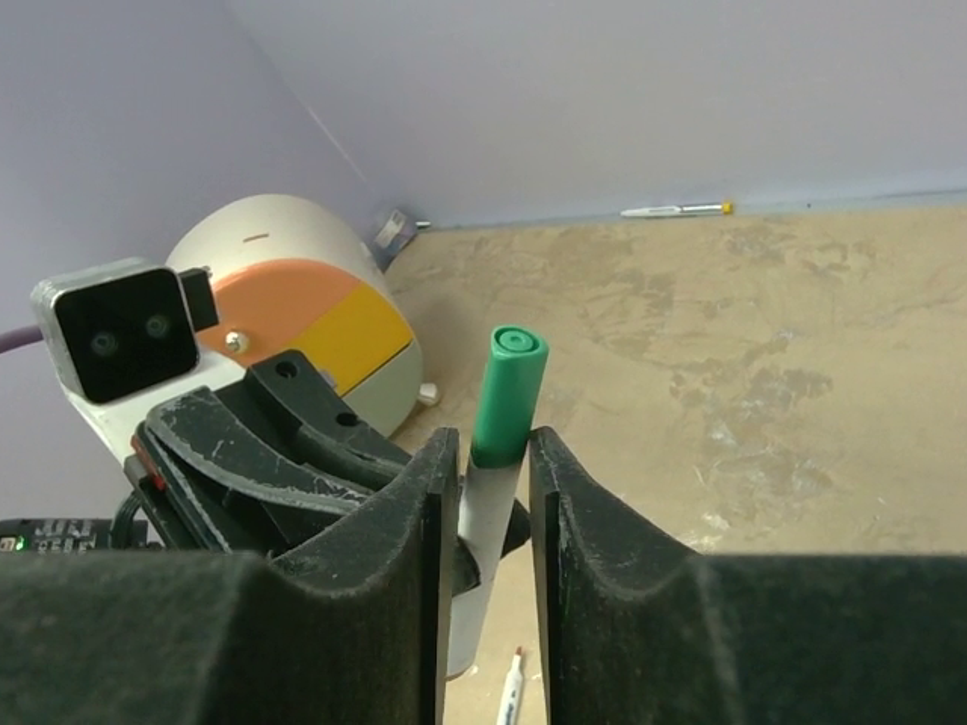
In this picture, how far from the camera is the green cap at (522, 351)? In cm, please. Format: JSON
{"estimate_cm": 12.7}

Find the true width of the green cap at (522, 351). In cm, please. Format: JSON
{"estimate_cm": 1.1}

